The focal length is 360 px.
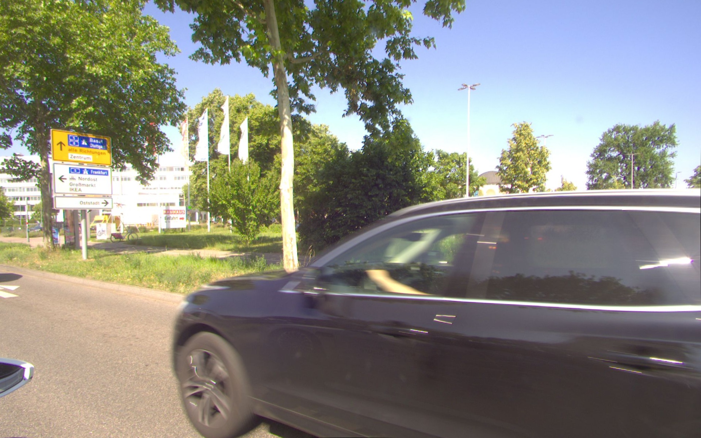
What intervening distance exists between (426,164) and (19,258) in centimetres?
1752

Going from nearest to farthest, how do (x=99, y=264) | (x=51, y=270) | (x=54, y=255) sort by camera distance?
(x=51, y=270)
(x=99, y=264)
(x=54, y=255)

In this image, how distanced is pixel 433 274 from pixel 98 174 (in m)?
16.1

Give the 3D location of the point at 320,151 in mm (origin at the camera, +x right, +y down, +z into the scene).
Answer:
(-2203, -5187, 26170)

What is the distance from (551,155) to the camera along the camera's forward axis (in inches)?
754

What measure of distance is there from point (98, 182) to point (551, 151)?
71.1 ft

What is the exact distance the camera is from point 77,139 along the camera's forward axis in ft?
46.5

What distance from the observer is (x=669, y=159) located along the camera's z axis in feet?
262

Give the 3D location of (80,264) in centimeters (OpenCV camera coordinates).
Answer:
(-939, 131, 1244)

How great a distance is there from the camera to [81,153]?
1427cm

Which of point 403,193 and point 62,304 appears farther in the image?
point 403,193

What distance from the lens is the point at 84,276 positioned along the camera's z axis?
1004 cm

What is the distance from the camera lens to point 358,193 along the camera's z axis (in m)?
13.9

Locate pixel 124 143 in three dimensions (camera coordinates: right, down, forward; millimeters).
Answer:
(-11254, -3939, 17802)

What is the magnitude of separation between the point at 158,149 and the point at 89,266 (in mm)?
6019

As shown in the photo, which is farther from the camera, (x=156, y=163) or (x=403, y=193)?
(x=156, y=163)

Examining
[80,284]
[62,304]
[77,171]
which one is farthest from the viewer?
[77,171]

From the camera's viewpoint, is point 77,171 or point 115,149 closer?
point 77,171

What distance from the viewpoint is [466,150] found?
32023mm

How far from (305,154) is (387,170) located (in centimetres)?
1406

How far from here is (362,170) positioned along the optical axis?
45.7 feet

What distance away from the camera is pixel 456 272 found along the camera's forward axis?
3309mm

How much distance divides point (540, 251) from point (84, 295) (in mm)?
9410
